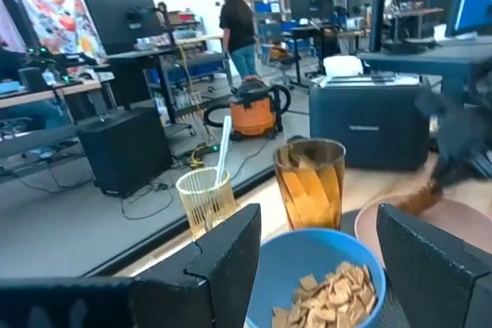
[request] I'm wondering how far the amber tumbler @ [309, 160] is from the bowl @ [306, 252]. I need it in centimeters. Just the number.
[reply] 12.1
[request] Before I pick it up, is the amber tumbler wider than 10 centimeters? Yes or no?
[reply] no
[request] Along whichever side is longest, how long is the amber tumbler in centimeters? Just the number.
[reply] 11.5
